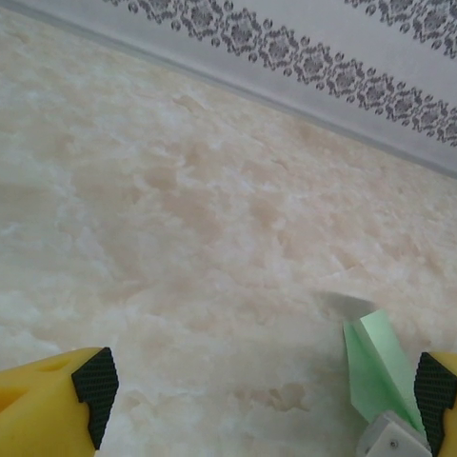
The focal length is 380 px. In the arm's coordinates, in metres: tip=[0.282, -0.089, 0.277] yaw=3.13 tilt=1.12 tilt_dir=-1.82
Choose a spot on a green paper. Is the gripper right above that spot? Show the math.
Green paper: at (382, 375)
Where the gripper would land: (116, 451)
Offset right in the picture ≈ 0.240 m
Offset up in the picture ≈ 0.076 m
Picture right, in the arm's axes = (cos(yaw), sin(yaw)) = (cos(3.13), sin(3.13)) = (-1.000, 0.012)
Picture up, in the arm's axes = (-sin(yaw), cos(yaw)) = (-0.012, -1.000)
Move = offset right × picture right + offset up × picture up = 0.240 × (-1.000, 0.012) + 0.076 × (-0.012, -1.000) = (-0.241, -0.073) m
Target = tip + move = (0.282, -0.089) + (-0.241, -0.073) = (0.041, -0.162) m
Distance to move = √((-0.241)² + (-0.073)²) = 0.252 m
Lined up (within 0.02 m)? 0.252 ≥ 0.02, so no
